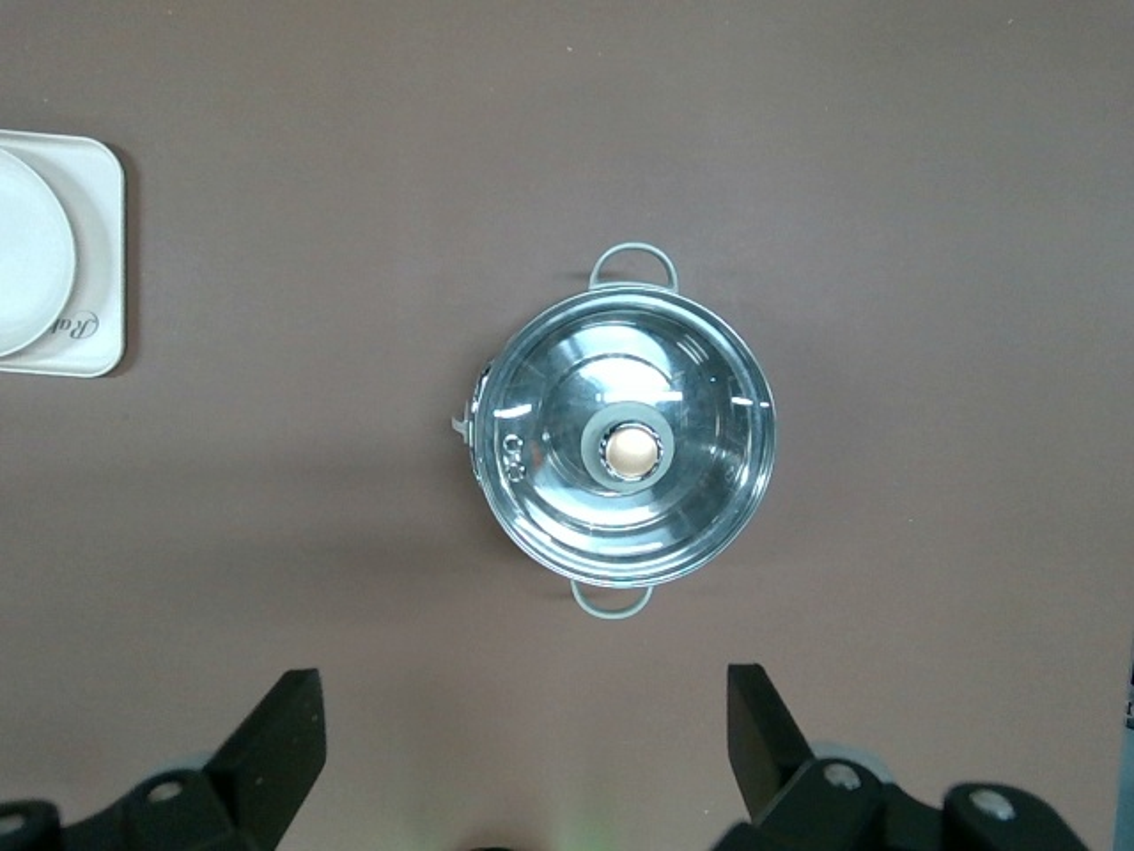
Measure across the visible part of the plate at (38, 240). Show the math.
True size: about 15.0 cm
Edges: (38, 174), (38, 337)
Size in pixels = 337 - 174 = 163 px
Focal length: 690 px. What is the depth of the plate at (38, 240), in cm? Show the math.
Distance = focal length * true size / size in pixels = 690 * 15.0 / 163 = 63.5 cm
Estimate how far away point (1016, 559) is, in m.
0.70
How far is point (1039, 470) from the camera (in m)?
0.69
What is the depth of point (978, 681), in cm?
71.3
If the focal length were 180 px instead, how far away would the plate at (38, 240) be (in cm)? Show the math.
Distance = focal length * true size / size in pixels = 180 * 15.0 / 163 = 16.6 cm
